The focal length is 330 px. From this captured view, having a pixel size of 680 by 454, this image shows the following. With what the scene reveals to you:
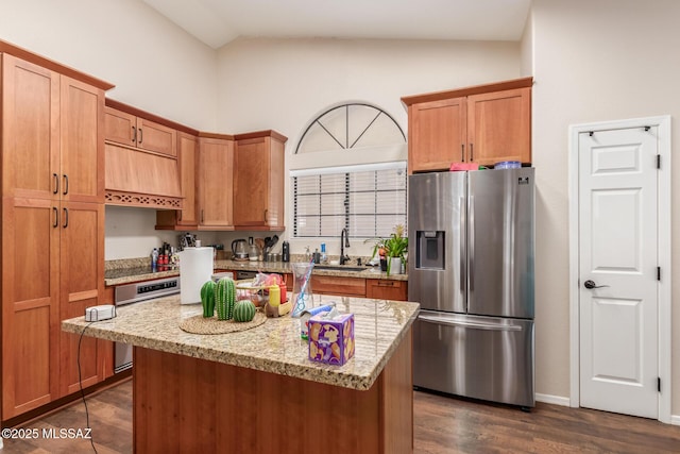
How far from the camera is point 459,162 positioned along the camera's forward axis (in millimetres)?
2863

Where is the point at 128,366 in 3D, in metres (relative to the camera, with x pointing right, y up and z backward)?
(-1.87, -1.23, -2.94)

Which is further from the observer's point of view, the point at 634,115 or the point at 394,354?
the point at 634,115

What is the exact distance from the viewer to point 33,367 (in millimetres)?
2283

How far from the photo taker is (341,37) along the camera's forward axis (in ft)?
12.9

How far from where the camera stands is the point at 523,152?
2680 mm

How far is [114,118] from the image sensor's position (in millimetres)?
3037

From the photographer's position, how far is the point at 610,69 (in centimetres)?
247

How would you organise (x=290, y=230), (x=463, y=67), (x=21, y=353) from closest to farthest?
1. (x=21, y=353)
2. (x=463, y=67)
3. (x=290, y=230)

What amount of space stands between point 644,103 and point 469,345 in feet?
7.10

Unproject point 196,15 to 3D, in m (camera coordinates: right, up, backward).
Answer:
(-1.71, 2.51, -3.95)

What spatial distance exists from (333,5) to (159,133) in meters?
2.18

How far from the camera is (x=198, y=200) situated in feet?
12.8

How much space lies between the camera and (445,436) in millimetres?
2156

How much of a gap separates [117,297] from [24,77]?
1727 mm

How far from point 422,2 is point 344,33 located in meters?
1.13

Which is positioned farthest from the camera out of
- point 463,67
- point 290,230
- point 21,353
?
point 290,230

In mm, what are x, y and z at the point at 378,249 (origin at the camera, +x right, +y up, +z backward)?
(413, -238, -3537)

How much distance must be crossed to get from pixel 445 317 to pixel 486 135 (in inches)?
60.7

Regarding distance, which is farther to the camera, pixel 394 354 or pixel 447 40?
pixel 447 40

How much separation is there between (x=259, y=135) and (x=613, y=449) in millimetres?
4115

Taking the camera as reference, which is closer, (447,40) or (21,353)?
(21,353)

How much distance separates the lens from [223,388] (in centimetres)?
146
